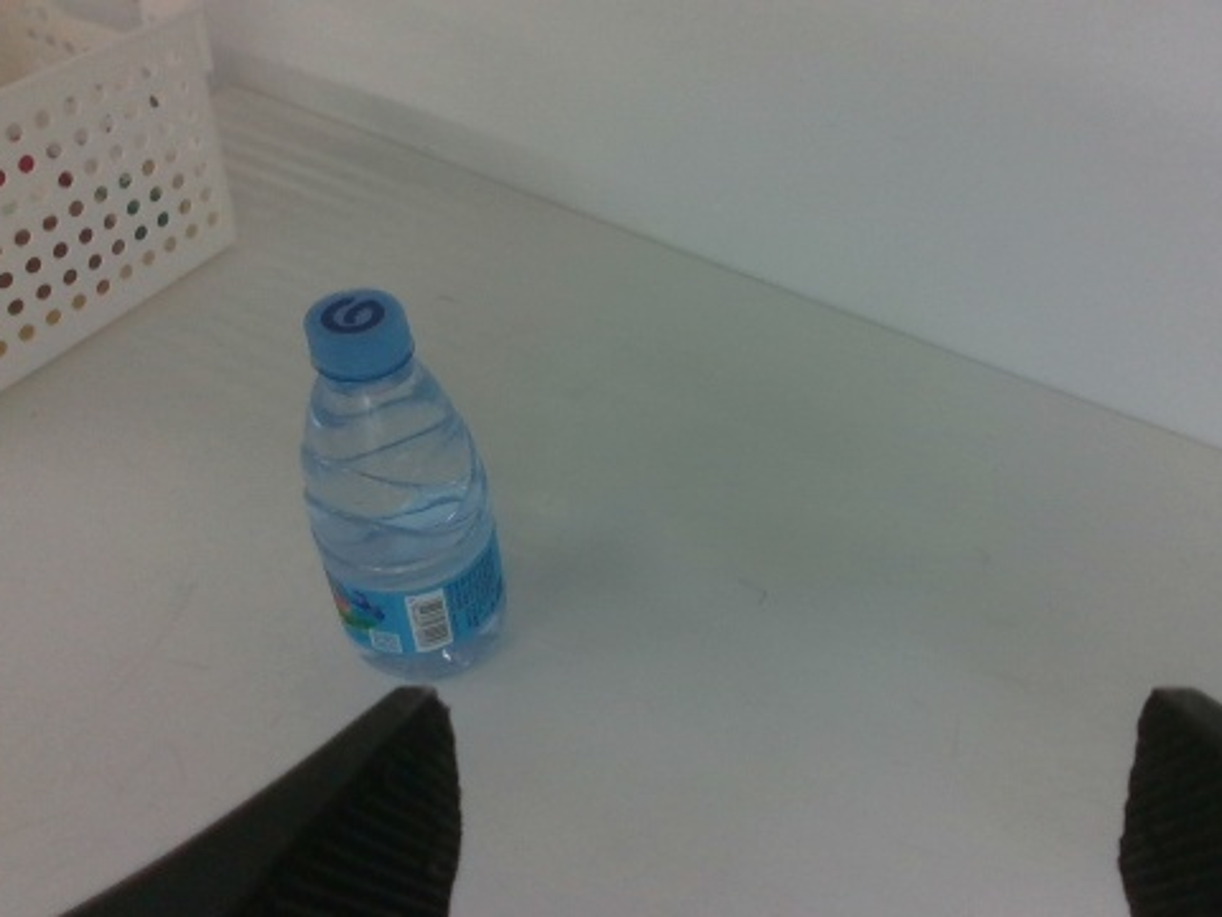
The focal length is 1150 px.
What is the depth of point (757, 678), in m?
0.486
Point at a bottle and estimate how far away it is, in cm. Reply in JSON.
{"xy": [400, 497], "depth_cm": 39.6}
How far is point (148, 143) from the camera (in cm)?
58.9
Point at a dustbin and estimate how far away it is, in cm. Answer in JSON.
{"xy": [52, 207], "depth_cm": 54.8}
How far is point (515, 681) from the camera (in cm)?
48.1
